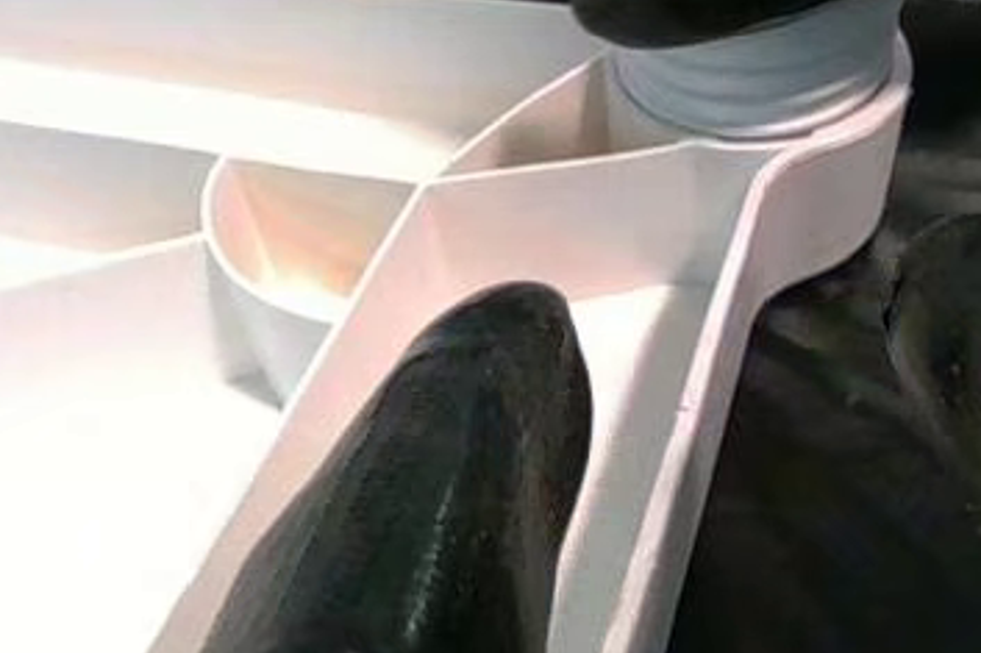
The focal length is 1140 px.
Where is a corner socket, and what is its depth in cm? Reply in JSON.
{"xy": [760, 104], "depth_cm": 18.2}
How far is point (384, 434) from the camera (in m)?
0.072
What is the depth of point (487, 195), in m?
0.167
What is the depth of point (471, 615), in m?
0.063
